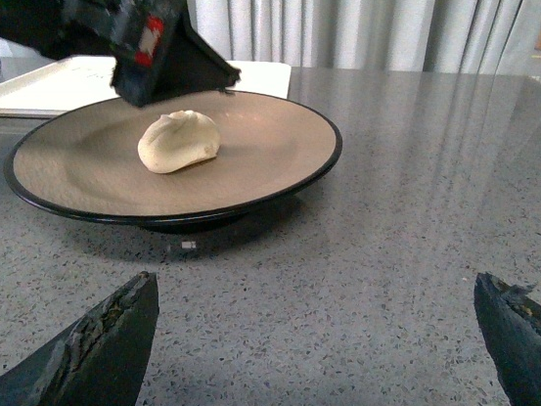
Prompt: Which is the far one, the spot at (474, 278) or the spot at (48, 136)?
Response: The spot at (48, 136).

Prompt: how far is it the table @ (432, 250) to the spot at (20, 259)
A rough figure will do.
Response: 26 cm.

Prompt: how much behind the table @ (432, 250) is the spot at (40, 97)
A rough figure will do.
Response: 27 cm.

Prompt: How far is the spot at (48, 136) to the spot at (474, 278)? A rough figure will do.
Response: 30 cm.

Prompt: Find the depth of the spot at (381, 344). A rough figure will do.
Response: 18 cm.

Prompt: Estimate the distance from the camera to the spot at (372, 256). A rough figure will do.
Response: 24 cm.

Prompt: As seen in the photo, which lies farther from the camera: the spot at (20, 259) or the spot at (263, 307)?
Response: The spot at (20, 259).

